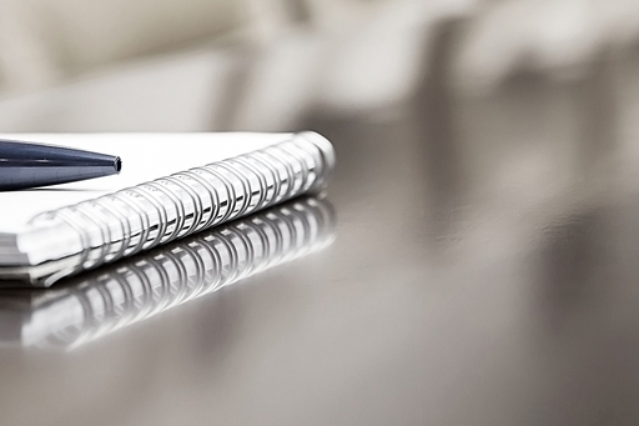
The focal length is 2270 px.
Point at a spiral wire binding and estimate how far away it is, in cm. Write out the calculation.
Pixel: (192, 200)
Edges: (31, 224), (332, 153)
Size in pixels = √((332 - 31)² + (224 - 153)²) = 309 px
Real size ≈ 5.5 cm
Depth = focal length × real size / size in pixels = 2270 × 5.5 / 309 = 40.4 cm
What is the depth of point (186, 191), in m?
0.400
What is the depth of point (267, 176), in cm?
42.8
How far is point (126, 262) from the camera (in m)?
0.390
